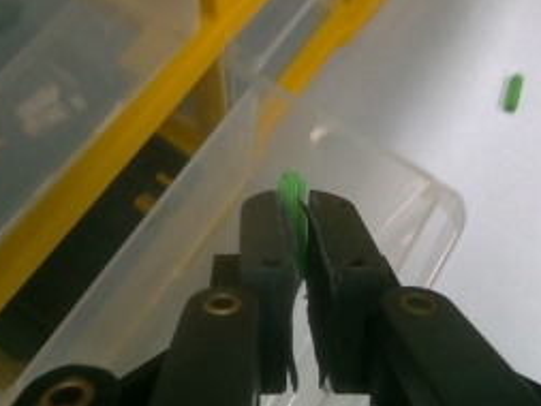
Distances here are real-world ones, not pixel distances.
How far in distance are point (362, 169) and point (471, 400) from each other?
0.210 m

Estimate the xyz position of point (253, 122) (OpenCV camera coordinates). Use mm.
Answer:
(-7, -30, 173)

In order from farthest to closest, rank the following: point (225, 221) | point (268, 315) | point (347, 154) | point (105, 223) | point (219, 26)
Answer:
point (347, 154) → point (225, 221) → point (105, 223) → point (219, 26) → point (268, 315)

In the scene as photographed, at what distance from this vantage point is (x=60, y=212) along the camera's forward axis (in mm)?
116

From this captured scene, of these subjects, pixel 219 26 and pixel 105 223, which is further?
pixel 105 223

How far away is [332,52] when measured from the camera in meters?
0.270

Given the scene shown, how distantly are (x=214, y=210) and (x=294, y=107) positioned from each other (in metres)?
0.081

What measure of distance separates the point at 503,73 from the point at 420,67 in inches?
2.01

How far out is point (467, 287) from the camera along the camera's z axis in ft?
0.776

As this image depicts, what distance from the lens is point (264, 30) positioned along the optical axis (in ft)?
0.525

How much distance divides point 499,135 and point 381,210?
0.086 metres

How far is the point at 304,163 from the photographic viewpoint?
0.832 feet

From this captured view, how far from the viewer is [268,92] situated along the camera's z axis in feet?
0.509

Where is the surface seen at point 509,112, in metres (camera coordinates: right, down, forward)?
(0.140, -0.053, 0.275)

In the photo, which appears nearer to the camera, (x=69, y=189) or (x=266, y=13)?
(x=69, y=189)

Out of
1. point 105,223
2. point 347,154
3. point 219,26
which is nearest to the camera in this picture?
point 219,26

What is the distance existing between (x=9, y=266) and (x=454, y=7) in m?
0.300

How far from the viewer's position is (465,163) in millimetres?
262

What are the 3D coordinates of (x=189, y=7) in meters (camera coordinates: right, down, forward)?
(-0.023, -0.055, 0.127)

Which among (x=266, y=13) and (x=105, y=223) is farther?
(x=105, y=223)

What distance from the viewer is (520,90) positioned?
0.279 m

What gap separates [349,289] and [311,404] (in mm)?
161

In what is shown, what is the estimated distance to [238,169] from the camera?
8.62 inches
